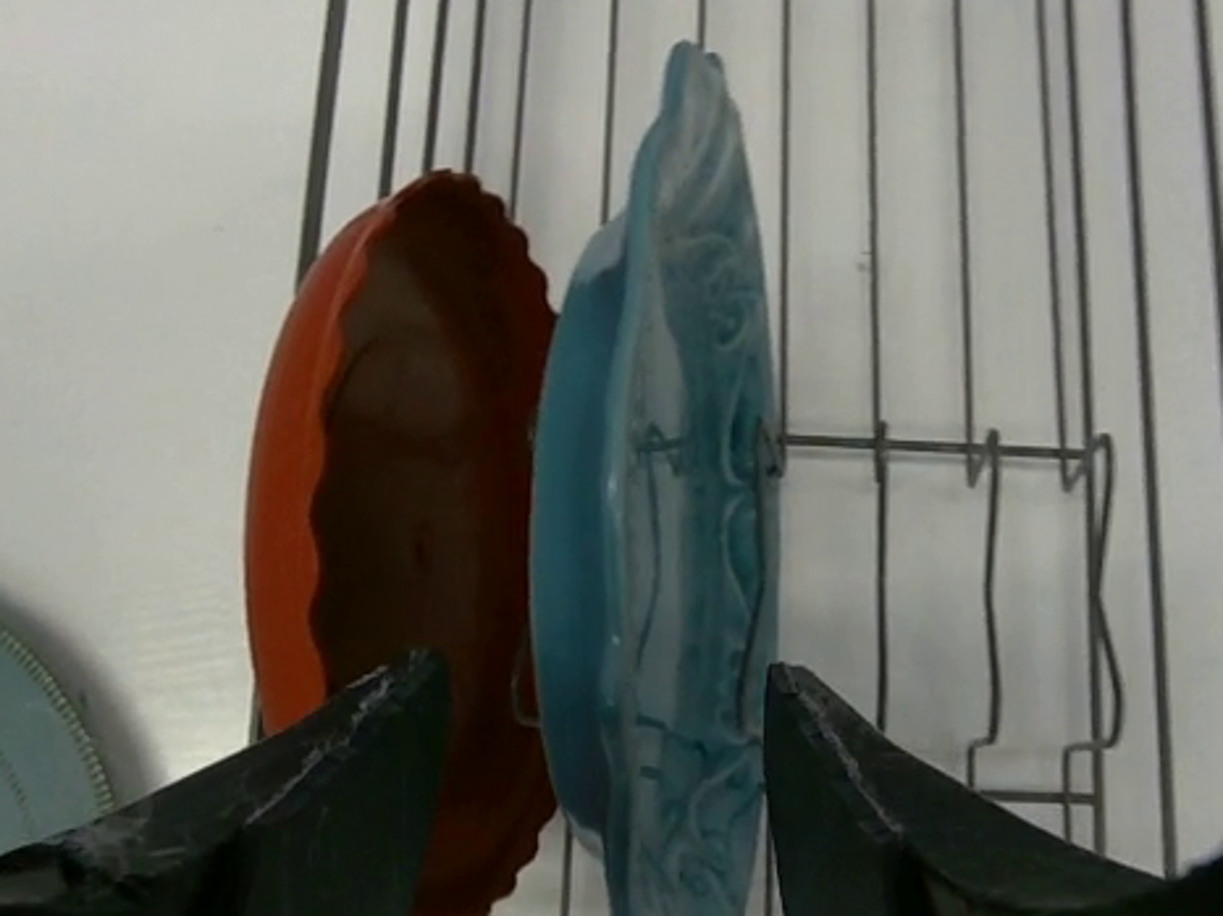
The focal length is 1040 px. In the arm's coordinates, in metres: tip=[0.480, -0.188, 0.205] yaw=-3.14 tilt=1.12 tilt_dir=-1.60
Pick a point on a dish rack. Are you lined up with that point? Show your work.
Dish rack: pixel (993, 164)
Spot straight below the gripper: (598, 681)
Offset right in the picture ~ 0.145 m
Offset up in the picture ~ 0.213 m
Picture right, in the arm's axes = (cos(yaw), sin(yaw)) = (cos(-3.14), sin(-3.14)) = (-1.000, -0.002)
Picture up, in the arm's axes = (-sin(yaw), cos(yaw)) = (0.002, -1.000)
Move = offset right * picture right + offset up * picture up = 0.145 * (-1.000, -0.002) + 0.213 * (0.002, -1.000) = (-0.145, -0.213) m
Goal = tip + move = (0.480, -0.188) + (-0.145, -0.213) = (0.335, -0.401) m
Length of the move = sqrt((-0.145)**2 + (-0.213)**2) = 0.258 m
Lined up (within 0.02 m)? 0.258 >= 0.02, so no
